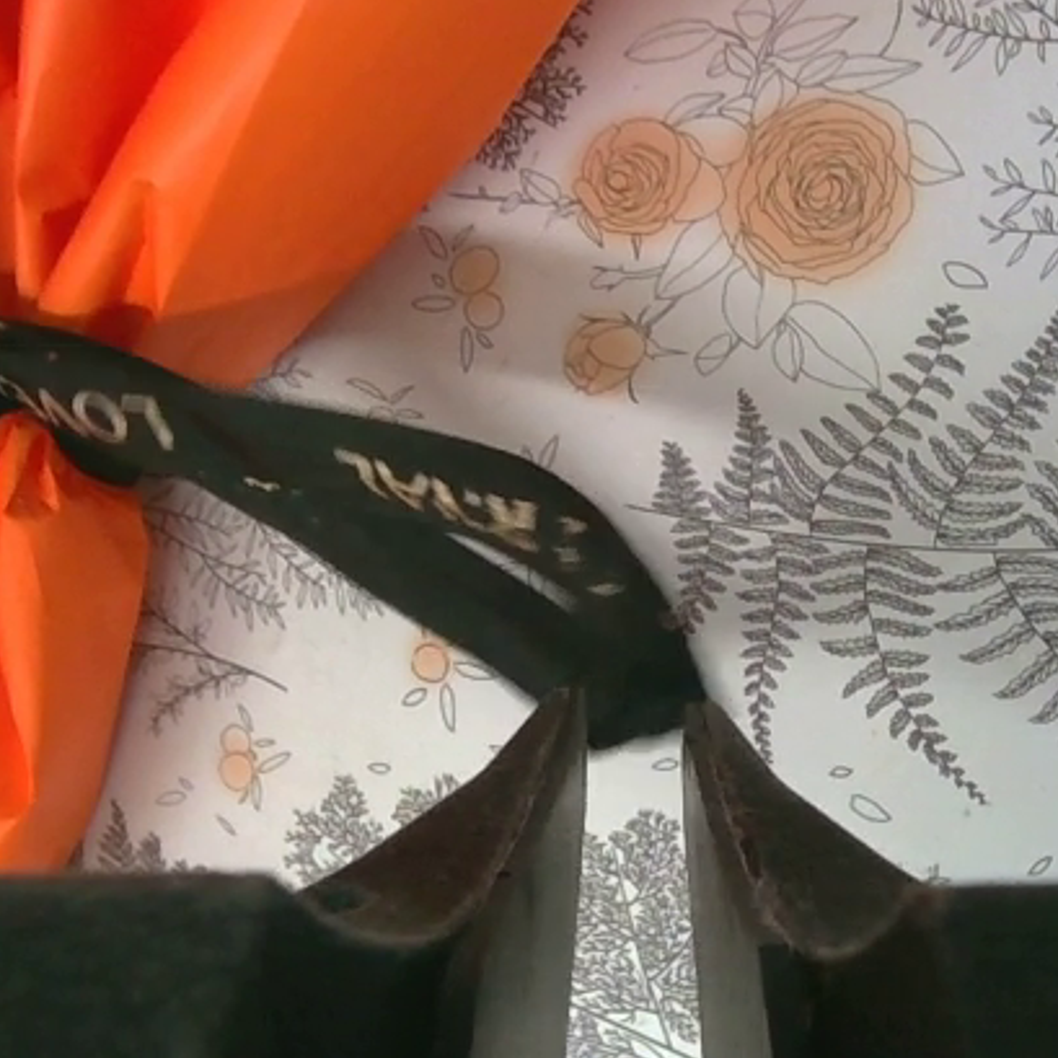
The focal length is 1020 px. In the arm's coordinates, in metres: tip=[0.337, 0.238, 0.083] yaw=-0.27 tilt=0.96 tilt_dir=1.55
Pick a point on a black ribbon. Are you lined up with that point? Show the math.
Black ribbon: pixel (384, 497)
Going straight down, the gripper lands at: (745, 696)
Error right in the picture ≈ -0.054 m
Error up in the picture ≈ 0.037 m
Picture right, in the arm's axes = (cos(yaw), sin(yaw)) = (cos(-0.27), sin(-0.27)) = (0.964, -0.267)
Picture up, in the arm's axes = (-sin(yaw), cos(yaw)) = (0.267, 0.964)
Move = error right × picture right + error up × picture up = -0.054 × (0.964, -0.267) + 0.037 × (0.267, 0.964) = (-0.042, 0.050) m
Goal = tip + move = (0.337, 0.238) + (-0.042, 0.050) = (0.295, 0.288) m
Distance to move = √((-0.042)² + 0.050²) = 0.065 m
Lined up (within 0.02 m)? 0.065 ≥ 0.02, so no
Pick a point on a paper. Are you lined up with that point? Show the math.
Paper: pixel (1015, 381)
Going straight down, the gripper lands at: (745, 696)
Error right in the picture ≈ 0.055 m
Error up in the picture ≈ 0.063 m
Picture right, in the arm's axes = (cos(yaw), sin(yaw)) = (cos(-0.27), sin(-0.27)) = (0.964, -0.267)
Picture up, in the arm's axes = (-sin(yaw), cos(yaw)) = (0.267, 0.964)
Move = error right × picture right + error up × picture up = 0.055 × (0.964, -0.267) + 0.063 × (0.267, 0.964) = (0.070, 0.046) m
Goal = tip + move = (0.337, 0.238) + (0.070, 0.046) = (0.407, 0.284) m
Distance to move = √(0.070² + 0.046²) = 0.084 m
Lined up (within 0.02 m)? 0.084 ≥ 0.02, so no
